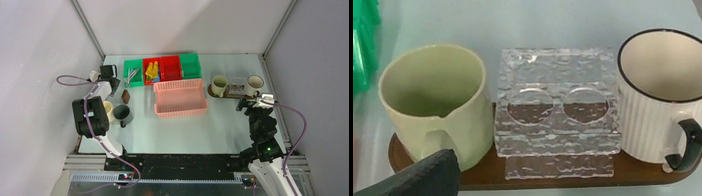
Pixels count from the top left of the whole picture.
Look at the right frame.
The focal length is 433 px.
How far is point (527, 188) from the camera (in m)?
0.40
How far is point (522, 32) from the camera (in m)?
0.57
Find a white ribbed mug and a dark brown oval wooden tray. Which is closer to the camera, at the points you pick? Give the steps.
White ribbed mug: pixel (664, 116), depth ≈ 34.3 cm
Dark brown oval wooden tray: pixel (469, 173), depth ≈ 39.5 cm
Depths: 34.3 < 39.5
Answer: white ribbed mug
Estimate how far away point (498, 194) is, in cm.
41.2
